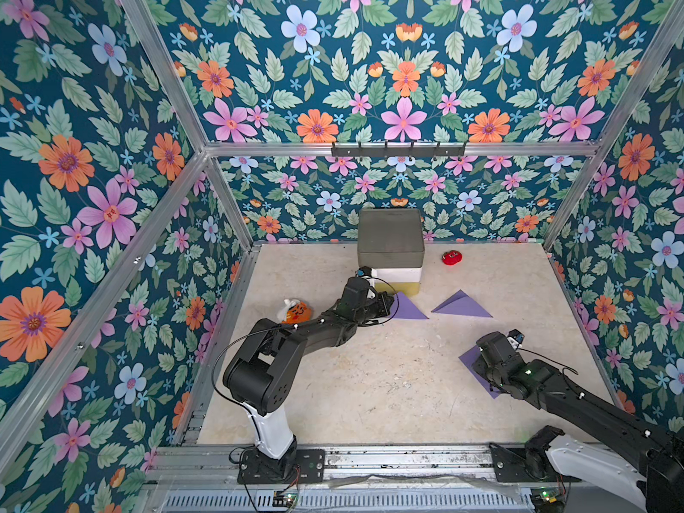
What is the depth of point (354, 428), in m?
0.813
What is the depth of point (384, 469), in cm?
75.9
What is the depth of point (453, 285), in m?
1.107
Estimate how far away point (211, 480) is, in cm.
73.4
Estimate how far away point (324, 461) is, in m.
0.758
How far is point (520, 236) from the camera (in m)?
1.255
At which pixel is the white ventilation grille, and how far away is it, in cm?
(476, 501), 71.2 cm
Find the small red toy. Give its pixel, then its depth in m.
(453, 257), 1.141 m
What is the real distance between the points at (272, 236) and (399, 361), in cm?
70.8
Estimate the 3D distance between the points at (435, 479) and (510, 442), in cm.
21.2
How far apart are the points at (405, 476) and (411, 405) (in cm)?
16.7
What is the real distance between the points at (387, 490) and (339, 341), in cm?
36.7
